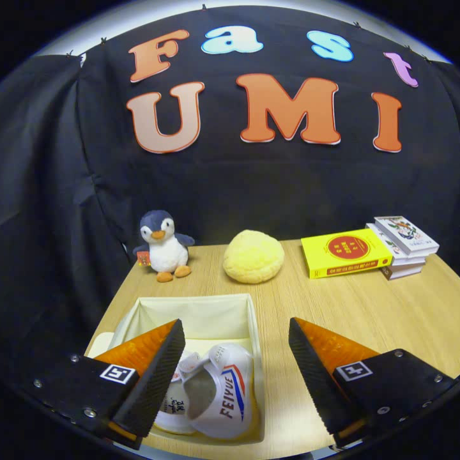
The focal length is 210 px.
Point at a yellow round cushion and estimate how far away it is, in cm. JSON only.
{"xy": [255, 254], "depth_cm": 53.1}
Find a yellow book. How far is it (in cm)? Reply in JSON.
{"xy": [344, 253], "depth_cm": 57.9}
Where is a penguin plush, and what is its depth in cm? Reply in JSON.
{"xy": [167, 243], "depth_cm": 58.1}
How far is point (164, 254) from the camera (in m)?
0.581
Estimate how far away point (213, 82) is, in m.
0.535
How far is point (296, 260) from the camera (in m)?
0.661
